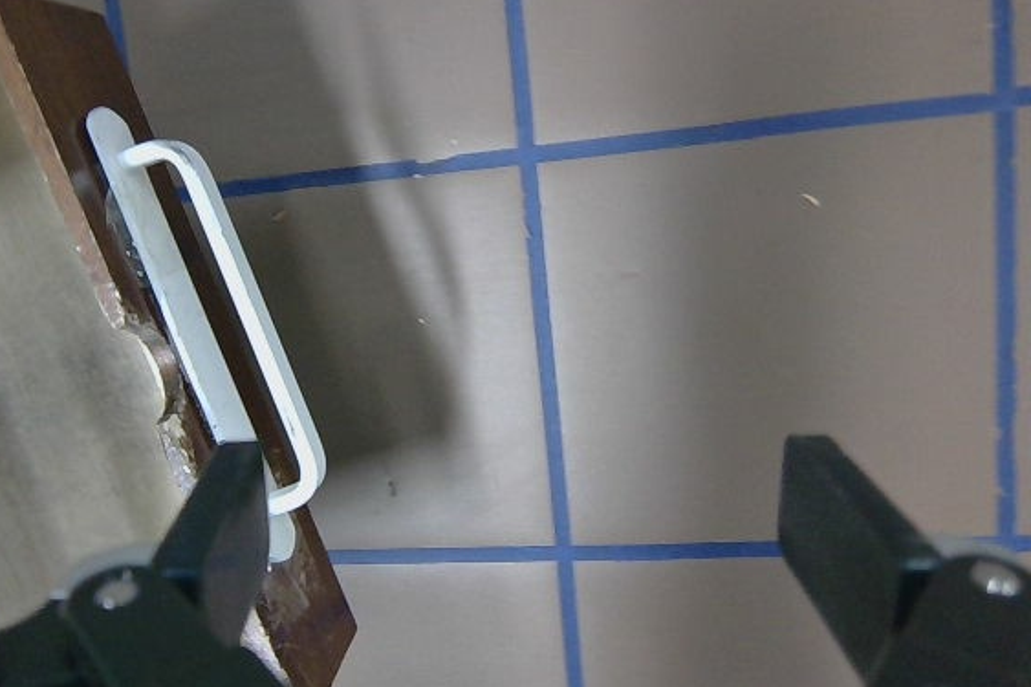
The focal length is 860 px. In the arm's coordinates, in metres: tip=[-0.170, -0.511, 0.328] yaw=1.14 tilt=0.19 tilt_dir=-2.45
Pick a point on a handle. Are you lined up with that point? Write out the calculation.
Handle: pixel (125, 158)
Spot straight below the gripper: (594, 248)
Gap right in the image: about -0.183 m
Gap up in the image: about 0.054 m
Image right, in the arm's axes = (cos(yaw), sin(yaw)) = (cos(1.14), sin(1.14)) = (0.418, 0.909)
Image up, in the arm's axes = (-sin(yaw), cos(yaw)) = (-0.909, 0.418)
Move = gap right * image right + gap up * image up = -0.183 * (0.418, 0.909) + 0.054 * (-0.909, 0.418) = (-0.126, -0.144) m
Goal = tip + move = (-0.170, -0.511) + (-0.126, -0.144) = (-0.296, -0.655) m
Distance to move = sqrt((-0.126)^2 + (-0.144)^2) = 0.191 m
Lined up (within 0.02 m)? 0.191 >= 0.02, so no
